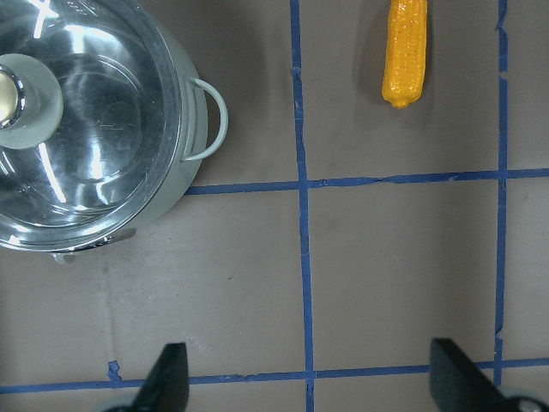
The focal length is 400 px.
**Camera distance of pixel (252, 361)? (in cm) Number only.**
49.0

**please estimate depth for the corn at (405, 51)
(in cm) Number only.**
41.6

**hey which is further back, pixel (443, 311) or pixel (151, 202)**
pixel (443, 311)

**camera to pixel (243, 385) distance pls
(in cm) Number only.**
49.4

